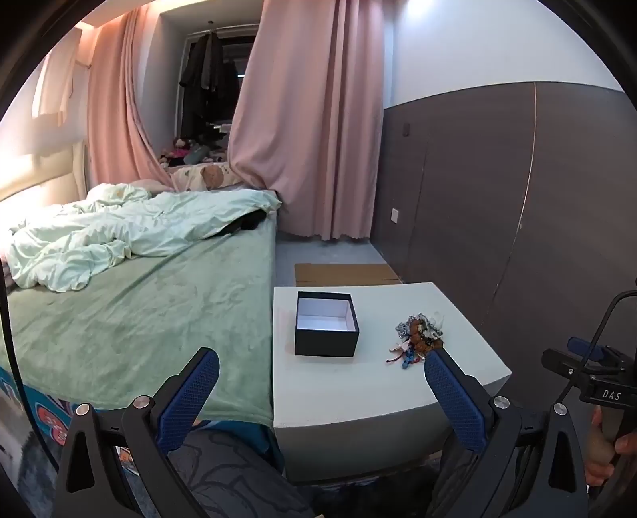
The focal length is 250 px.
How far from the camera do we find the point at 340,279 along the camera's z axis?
5.154 ft

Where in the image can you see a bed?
[138, 303]

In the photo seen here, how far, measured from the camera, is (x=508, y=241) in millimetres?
705

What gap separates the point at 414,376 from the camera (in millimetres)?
362

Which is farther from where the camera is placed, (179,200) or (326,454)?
(179,200)

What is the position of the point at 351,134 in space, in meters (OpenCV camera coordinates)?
(0.250, -0.961, 1.709)

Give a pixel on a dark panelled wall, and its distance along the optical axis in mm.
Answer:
(519, 199), 639 mm

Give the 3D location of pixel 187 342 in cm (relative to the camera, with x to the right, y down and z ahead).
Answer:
(-24.9, 15.3, 39.9)

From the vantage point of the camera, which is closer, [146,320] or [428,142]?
[146,320]

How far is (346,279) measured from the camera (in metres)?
1.575

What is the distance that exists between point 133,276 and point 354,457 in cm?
74.4

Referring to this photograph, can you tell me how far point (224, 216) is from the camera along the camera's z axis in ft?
3.118

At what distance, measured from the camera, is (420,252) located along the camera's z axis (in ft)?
4.460

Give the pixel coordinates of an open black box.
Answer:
[326,324]

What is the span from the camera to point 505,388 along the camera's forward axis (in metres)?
0.622

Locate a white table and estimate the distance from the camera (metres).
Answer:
(358,391), 0.337 metres

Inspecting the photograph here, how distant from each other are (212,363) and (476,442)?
0.110m

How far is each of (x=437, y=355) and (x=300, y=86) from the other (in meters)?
1.948

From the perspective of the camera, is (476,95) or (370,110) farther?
(370,110)

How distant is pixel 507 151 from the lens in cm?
65.7

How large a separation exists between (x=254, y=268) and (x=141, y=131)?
182.0 centimetres
